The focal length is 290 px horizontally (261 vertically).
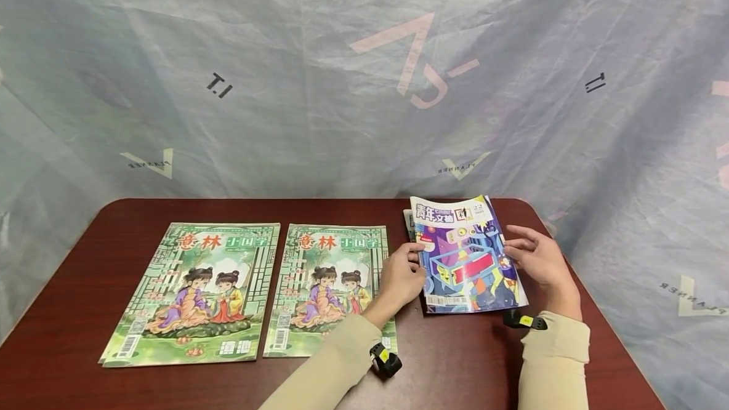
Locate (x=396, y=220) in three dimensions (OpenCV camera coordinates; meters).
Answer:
(0.073, 0.041, 0.660)

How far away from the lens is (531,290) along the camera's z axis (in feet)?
1.785

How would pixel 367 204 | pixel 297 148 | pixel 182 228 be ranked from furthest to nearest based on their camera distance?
pixel 367 204 → pixel 182 228 → pixel 297 148

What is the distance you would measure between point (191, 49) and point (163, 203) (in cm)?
40.7

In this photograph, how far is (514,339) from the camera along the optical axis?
1.634 feet

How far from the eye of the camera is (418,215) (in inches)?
23.73

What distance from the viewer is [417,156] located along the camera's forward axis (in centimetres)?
59.4

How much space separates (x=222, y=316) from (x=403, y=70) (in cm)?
51.5

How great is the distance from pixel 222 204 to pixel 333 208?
0.821 ft

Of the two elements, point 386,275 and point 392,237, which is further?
point 392,237

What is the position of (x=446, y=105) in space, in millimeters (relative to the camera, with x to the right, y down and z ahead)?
(140, -188, 499)

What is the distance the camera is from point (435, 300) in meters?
0.512

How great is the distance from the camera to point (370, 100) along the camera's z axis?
459 mm

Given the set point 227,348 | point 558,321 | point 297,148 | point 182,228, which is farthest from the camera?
point 182,228

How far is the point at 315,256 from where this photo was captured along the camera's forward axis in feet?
1.907

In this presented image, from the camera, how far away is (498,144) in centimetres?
61.1

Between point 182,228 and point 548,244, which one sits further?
point 182,228

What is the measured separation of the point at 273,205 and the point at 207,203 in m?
0.148

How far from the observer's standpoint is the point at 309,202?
2.298 feet

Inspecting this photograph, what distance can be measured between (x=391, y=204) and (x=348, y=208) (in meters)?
0.106

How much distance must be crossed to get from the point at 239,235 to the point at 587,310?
69.1cm

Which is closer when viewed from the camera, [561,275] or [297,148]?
[561,275]

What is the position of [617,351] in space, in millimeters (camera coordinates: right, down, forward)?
(426, 275, 479)
